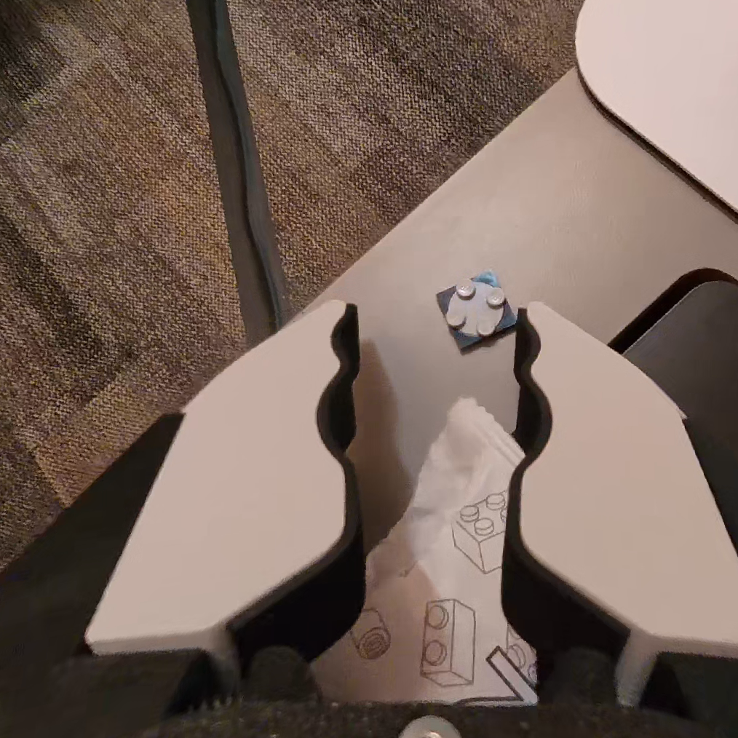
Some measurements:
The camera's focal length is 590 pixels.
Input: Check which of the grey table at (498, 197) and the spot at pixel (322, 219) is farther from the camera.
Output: spot at pixel (322, 219)
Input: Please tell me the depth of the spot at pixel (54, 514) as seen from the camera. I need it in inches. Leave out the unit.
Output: 38.9
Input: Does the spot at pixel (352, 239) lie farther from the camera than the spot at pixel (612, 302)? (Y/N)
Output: Y.
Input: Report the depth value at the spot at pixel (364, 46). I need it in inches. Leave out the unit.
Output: 39.1
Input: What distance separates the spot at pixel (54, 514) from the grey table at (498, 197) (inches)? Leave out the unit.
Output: 39.9
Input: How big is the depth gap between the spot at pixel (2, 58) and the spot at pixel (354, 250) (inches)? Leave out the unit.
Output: 9.0
